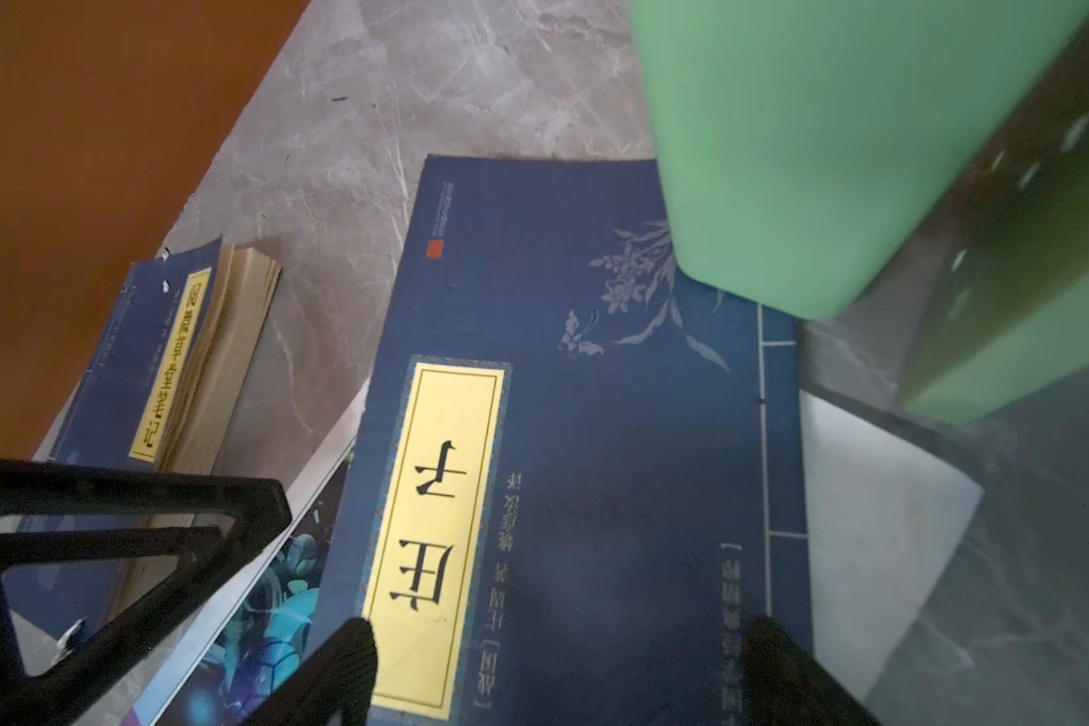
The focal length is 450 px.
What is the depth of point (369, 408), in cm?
15.0
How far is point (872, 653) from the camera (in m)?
0.108
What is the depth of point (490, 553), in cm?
12.9
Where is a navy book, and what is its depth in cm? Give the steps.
Pixel: (590, 412)
Edge pixels: (348, 472), (803, 484)
Apparent size = sqrt((803 - 348)**2 + (484 - 472)**2) = 455 px
Real size ~ 13.3 cm
Distance = focal length * real size / apparent size = 450 * 13.3 / 455 = 13.2 cm
